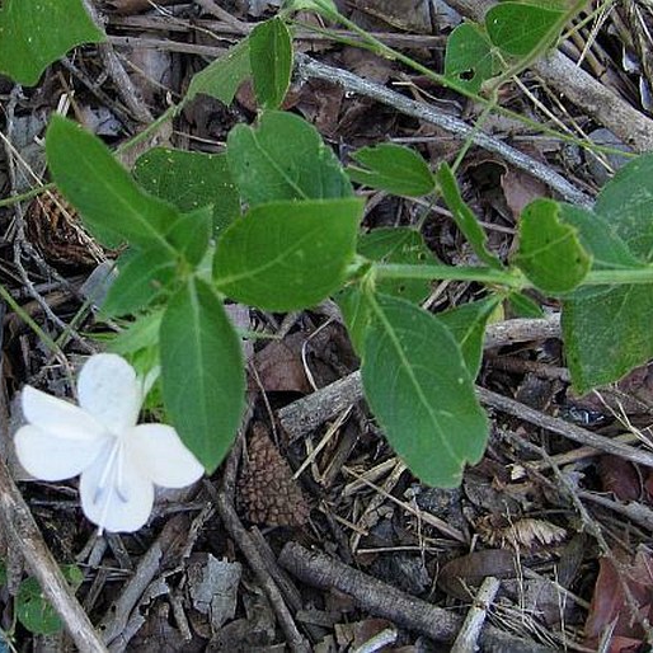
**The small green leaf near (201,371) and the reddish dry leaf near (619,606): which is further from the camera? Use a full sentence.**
Of the small green leaf near (201,371) and the reddish dry leaf near (619,606), the more remote from the camera is the reddish dry leaf.

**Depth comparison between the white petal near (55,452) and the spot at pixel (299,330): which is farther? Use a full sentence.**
Of the white petal near (55,452) and the spot at pixel (299,330), the camera is farther from the spot at pixel (299,330).

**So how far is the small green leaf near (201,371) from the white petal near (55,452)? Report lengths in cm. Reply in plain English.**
Straight-line distance, the small green leaf near (201,371) to the white petal near (55,452): 4.0 centimeters.

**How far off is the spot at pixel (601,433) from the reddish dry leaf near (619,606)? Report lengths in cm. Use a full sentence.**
The 3D distance between the reddish dry leaf near (619,606) and the spot at pixel (601,433) comes to 6.3 centimeters.

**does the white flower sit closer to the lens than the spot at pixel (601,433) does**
Yes.

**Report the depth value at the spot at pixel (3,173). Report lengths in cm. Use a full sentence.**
The spot at pixel (3,173) appears at a camera distance of 53.4 centimeters.

